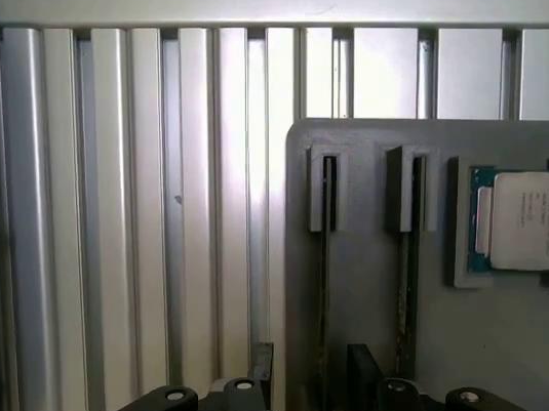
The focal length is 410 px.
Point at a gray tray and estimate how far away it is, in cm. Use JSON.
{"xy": [526, 342], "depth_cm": 18.9}
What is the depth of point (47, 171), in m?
0.19
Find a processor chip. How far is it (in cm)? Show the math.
Location: (532, 219)
Edges: (528, 271), (531, 171)
Size in pixels = sqrt((531 - 528)^2 + (271 - 171)^2) = 100 px
Real size: about 4.3 cm
Distance from the camera = focal length * real size / size in pixels = 410 * 4.3 / 100 = 17.6 cm
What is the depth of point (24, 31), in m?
0.19
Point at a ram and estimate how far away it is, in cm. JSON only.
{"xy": [324, 293], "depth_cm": 18.5}
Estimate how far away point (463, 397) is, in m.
0.10
